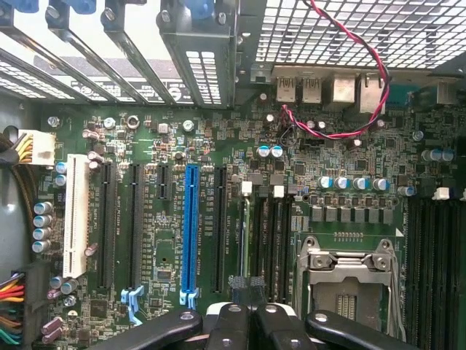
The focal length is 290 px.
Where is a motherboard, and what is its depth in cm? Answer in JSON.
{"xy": [198, 203], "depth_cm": 21.1}
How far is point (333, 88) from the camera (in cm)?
18.9
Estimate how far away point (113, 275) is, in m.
0.214
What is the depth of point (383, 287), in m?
0.212
